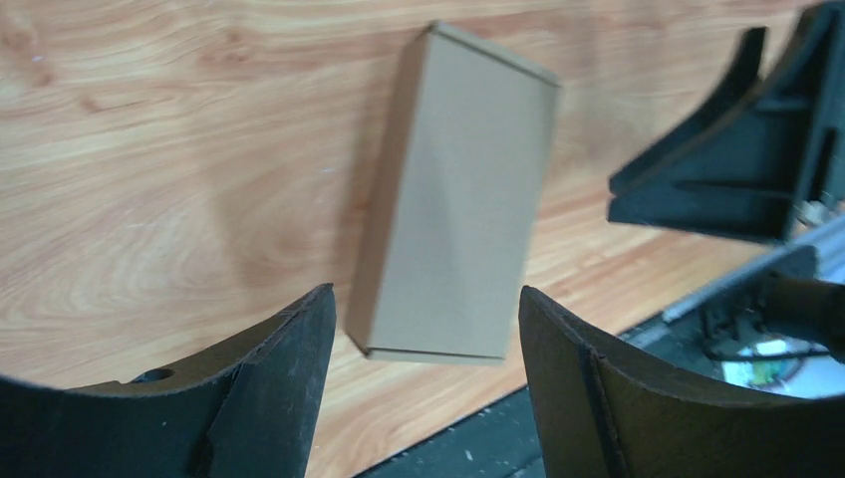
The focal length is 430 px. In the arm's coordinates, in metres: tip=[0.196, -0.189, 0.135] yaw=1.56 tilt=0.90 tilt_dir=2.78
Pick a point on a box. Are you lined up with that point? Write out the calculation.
Box: at (458, 199)
Spot straight below the gripper: (342, 257)
Offset right in the image ~ 0.055 m
Offset up in the image ~ 0.036 m
Image right, in the arm's axes = (cos(yaw), sin(yaw)) = (cos(1.56), sin(1.56)) = (0.011, 1.000)
Image up, in the arm's axes = (-sin(yaw), cos(yaw)) = (-1.000, 0.011)
Move = offset right * image right + offset up * image up = 0.055 * (0.011, 1.000) + 0.036 * (-1.000, 0.011) = (-0.035, 0.055) m
Goal = tip + move = (0.196, -0.189) + (-0.035, 0.055) = (0.161, -0.134) m
Distance to move = sqrt((-0.035)**2 + 0.055**2) = 0.065 m
Lined up (within 0.02 m)? 0.065 >= 0.02, so no
